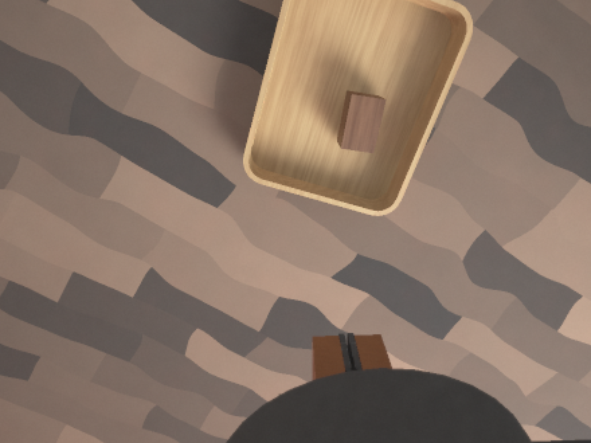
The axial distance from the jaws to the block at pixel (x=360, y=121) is 12.2 cm.
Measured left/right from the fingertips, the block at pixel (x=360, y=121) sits 2.2 cm right.
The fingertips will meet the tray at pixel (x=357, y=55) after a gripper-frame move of 2.1 cm right, 10.3 cm up and 14.3 cm forward.
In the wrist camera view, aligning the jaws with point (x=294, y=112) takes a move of 1.6 cm left and 7.0 cm up.
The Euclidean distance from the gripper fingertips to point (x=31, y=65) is 24.7 cm.
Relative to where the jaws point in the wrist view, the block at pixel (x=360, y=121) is 6.7 cm up.
